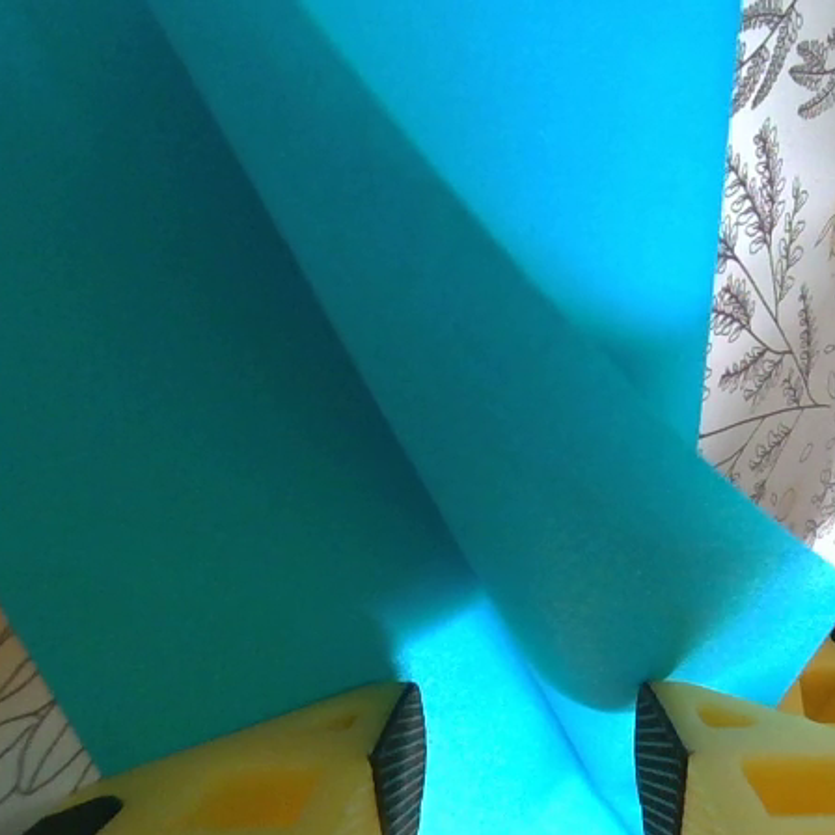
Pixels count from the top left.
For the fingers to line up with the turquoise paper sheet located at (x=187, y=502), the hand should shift 3.1 cm to the left.
